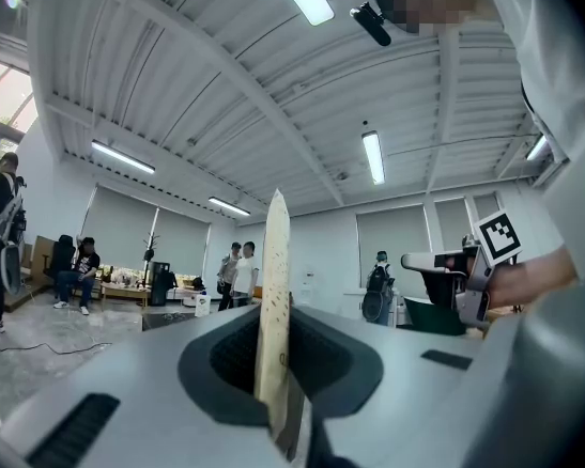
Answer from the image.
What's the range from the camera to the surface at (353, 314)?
8.8 feet

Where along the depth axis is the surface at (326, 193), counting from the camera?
11.8 feet

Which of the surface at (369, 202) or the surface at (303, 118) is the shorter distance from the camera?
The surface at (303, 118)

